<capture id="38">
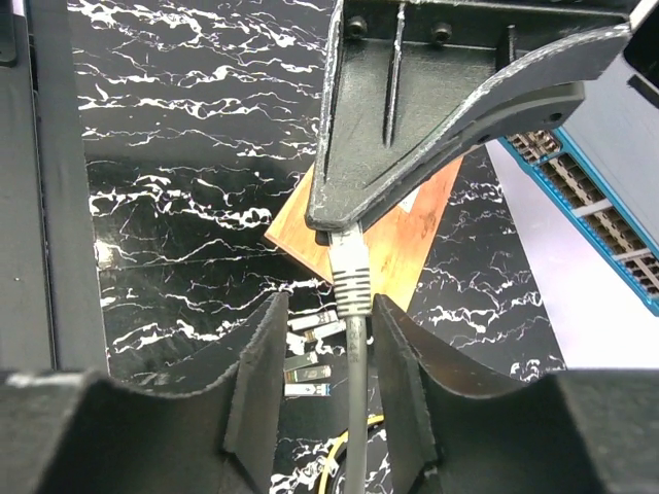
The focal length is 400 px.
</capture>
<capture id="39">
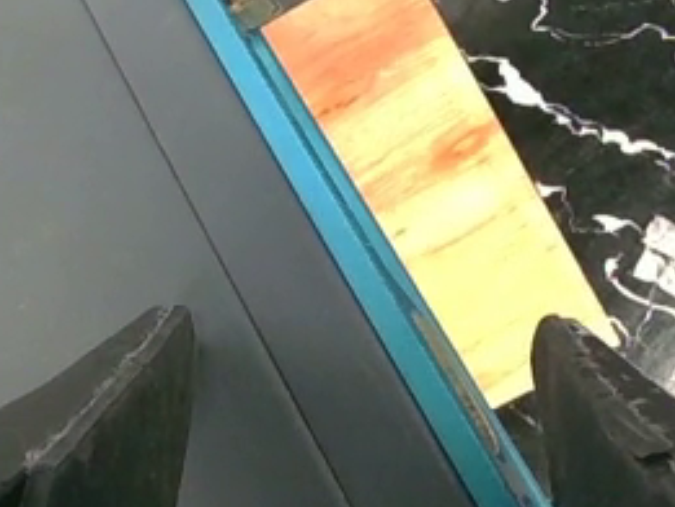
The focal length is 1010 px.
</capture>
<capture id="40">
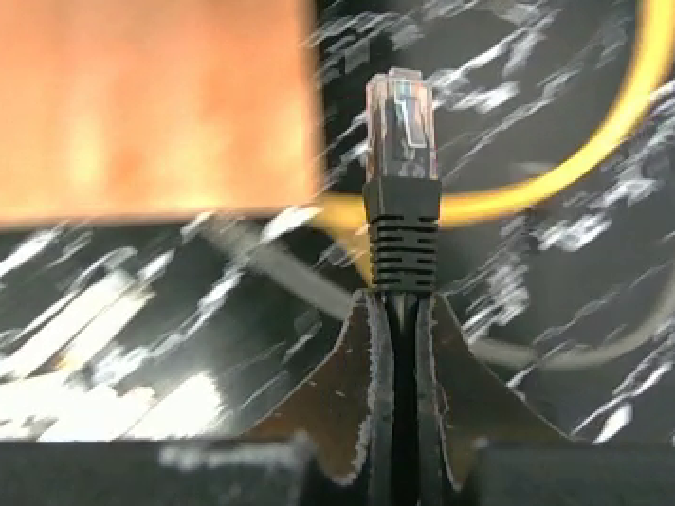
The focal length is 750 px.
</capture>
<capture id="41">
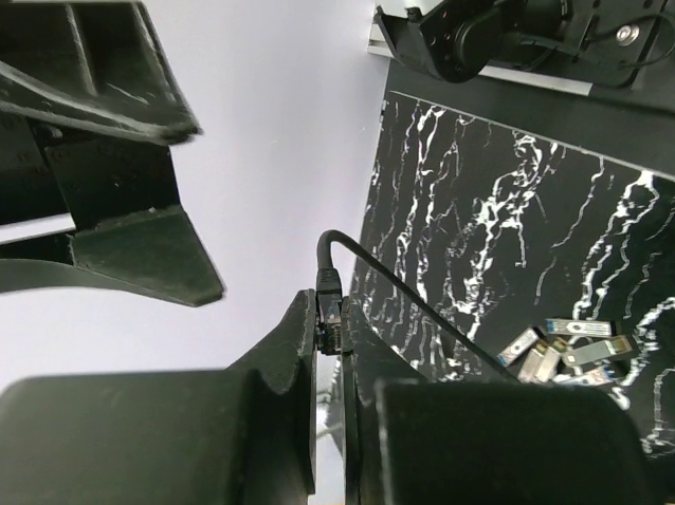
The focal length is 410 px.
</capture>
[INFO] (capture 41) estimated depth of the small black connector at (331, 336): 13.1 centimeters
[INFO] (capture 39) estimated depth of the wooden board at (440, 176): 47.8 centimeters
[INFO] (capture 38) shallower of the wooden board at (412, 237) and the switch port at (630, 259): The switch port
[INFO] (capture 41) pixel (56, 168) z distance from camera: 17.4 centimeters
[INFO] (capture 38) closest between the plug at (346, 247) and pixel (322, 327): The plug at (346, 247)
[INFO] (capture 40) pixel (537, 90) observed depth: 48.9 centimeters
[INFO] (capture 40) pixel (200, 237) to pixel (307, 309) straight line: 7.7 centimeters
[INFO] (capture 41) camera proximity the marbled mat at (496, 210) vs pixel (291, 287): The marbled mat at (496, 210)
